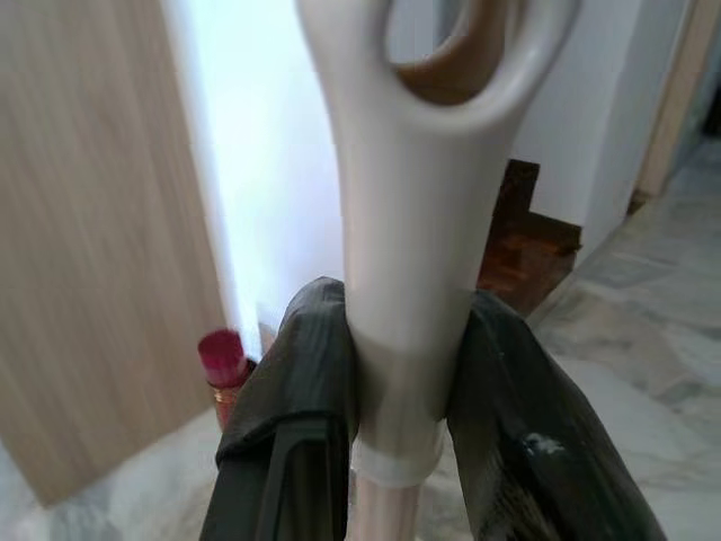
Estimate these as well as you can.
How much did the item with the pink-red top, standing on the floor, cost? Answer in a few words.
Can't tell from the photo.

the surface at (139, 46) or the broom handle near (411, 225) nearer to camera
The broom handle near (411, 225)

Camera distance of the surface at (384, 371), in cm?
7.7 cm

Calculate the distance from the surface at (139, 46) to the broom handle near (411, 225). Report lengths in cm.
96.2 cm

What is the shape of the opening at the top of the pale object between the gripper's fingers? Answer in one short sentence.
It is a rounded loop-shaped hole.

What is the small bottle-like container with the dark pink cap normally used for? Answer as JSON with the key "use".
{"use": "holding a liquid or other contents"}

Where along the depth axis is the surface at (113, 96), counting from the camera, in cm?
83.2 cm

